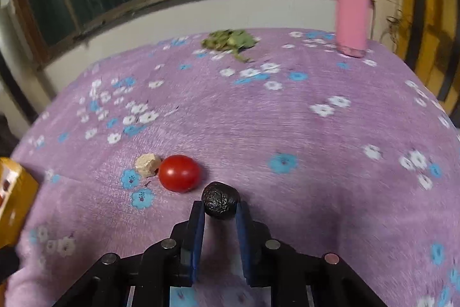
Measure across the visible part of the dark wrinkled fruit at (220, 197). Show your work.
Physical span ≈ 2.3 cm
Edges: (213, 217), (226, 184)
Span in pixels = √((226 − 213)² + (217 − 184)²) = 35 px
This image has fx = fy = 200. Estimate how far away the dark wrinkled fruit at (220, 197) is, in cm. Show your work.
Distance from the camera = focal length × physical span / span in pixels = 200 × 2.3 / 35 = 13.1 cm
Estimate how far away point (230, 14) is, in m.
0.850
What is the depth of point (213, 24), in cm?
91.3
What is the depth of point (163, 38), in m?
1.006
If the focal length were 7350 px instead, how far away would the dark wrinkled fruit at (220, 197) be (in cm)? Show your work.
Distance from the camera = focal length × physical span / span in pixels = 7350 × 2.3 / 35 = 483.0 cm
